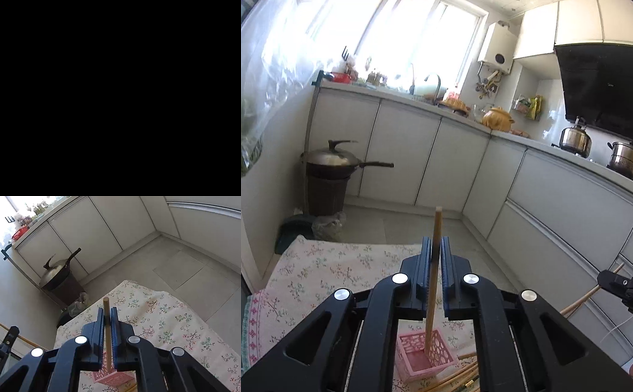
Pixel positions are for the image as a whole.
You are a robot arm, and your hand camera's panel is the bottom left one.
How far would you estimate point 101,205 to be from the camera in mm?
1007

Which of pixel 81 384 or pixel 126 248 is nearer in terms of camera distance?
pixel 81 384

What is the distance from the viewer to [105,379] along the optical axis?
0.300 m

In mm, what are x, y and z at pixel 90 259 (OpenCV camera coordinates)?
(-275, -318, 1261)

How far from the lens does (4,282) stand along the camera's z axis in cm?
69.6

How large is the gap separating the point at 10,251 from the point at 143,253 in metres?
1.208

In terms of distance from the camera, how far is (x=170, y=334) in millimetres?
399

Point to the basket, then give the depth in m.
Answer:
(112, 377), 0.307 m

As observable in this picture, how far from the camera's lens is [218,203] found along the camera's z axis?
1.382 ft

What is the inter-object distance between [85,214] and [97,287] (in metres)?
0.659

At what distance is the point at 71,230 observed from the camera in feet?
3.460

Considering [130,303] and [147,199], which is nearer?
[130,303]

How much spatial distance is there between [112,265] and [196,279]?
2.719 feet

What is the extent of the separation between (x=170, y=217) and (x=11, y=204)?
1.908 meters

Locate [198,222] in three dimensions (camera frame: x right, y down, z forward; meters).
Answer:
(0.470, -0.393, 0.655)

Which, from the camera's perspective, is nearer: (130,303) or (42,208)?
(130,303)

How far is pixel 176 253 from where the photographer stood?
1.042 meters

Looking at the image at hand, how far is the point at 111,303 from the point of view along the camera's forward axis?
0.613 m
